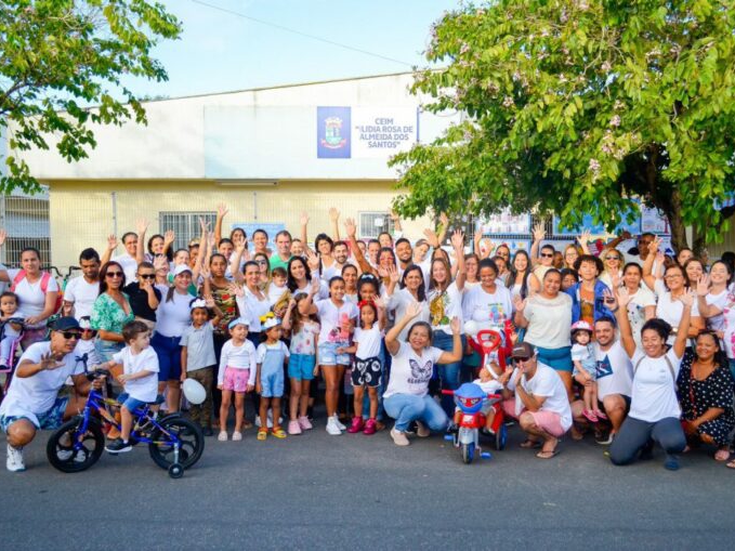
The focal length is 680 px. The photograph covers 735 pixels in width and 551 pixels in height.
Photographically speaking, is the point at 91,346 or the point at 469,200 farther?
the point at 469,200

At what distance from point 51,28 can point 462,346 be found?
706 centimetres

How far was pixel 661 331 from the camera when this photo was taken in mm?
5930

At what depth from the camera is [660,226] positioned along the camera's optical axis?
14.1 meters

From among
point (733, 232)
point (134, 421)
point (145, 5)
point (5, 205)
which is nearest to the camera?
point (134, 421)

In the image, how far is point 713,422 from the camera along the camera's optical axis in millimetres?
6005

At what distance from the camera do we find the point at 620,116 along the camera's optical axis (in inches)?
307

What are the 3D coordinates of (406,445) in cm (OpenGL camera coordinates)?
(38, -164, -657)

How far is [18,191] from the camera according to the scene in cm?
1792

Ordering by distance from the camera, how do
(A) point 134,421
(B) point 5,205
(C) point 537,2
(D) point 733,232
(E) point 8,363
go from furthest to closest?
(B) point 5,205, (D) point 733,232, (C) point 537,2, (E) point 8,363, (A) point 134,421

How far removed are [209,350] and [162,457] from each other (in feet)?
5.15

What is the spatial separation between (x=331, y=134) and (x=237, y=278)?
10805mm

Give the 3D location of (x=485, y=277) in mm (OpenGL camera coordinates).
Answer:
(1252, -23, -7216)

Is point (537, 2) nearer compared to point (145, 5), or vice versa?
point (537, 2)

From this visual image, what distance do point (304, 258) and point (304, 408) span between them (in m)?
1.76

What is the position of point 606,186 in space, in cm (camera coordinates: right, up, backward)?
(278, 103, -788)

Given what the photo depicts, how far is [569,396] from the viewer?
700cm

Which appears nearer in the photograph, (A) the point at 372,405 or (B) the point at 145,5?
(A) the point at 372,405

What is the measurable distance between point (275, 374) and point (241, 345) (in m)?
0.44

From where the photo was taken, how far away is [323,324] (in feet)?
23.8

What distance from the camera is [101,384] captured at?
5620 mm

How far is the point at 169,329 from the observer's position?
7.07 metres

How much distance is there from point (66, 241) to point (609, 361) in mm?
15770
